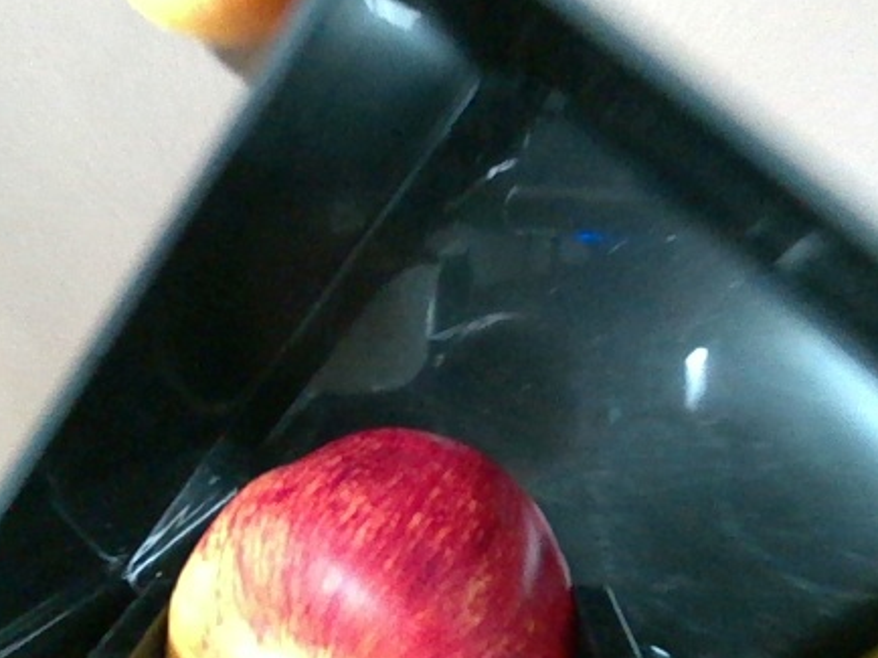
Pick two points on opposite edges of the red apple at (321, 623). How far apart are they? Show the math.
Actual size: about 6.7 cm
Edge pixels: (168, 623), (573, 623)
Size in the image = 573 - 168 = 405 px
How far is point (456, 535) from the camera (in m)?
0.121
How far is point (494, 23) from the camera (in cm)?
17.5
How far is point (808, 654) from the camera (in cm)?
22.6
